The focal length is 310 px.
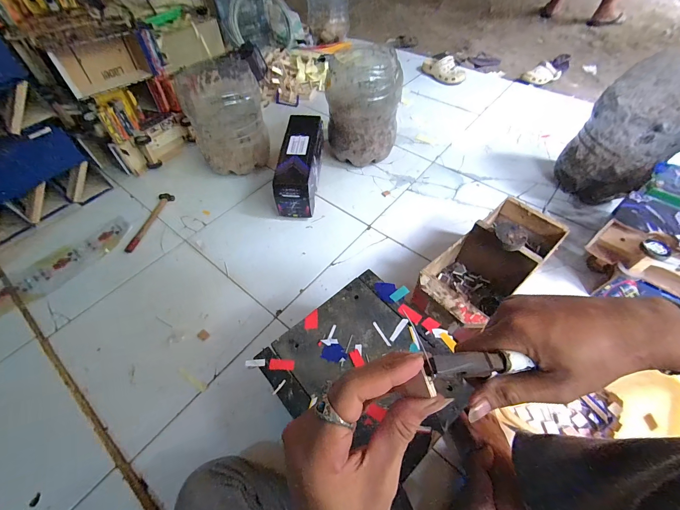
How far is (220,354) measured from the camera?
2.327 feet

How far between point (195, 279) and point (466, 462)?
2.447 feet

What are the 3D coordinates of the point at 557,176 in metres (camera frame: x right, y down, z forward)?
(0.726, -0.264, 1.018)

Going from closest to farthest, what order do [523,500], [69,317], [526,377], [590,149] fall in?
[526,377] < [523,500] < [69,317] < [590,149]

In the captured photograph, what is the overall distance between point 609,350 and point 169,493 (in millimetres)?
704

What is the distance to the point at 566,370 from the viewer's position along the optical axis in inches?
8.34

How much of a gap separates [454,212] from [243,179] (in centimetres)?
71.5

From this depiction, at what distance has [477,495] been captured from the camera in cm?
52.2

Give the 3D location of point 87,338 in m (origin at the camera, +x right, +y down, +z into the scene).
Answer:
(-0.601, 0.199, 0.727)

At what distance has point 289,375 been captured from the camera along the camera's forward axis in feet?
1.604

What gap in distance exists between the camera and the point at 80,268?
0.838 m

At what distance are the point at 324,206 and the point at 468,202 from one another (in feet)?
1.547

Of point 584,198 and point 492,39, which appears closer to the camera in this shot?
point 584,198

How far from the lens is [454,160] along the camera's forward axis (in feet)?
3.661

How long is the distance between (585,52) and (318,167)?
1812 millimetres

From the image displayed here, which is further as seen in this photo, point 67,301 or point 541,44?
point 541,44

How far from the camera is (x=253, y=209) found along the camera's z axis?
3.188 feet

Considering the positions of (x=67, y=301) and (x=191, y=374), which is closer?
(x=191, y=374)

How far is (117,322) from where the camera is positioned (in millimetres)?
754

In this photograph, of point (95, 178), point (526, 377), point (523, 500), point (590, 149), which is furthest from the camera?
point (95, 178)

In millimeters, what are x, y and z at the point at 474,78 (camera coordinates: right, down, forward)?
(625, -817, 1415)

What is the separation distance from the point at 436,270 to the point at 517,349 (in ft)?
1.507

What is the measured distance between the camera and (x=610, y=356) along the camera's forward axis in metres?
0.210
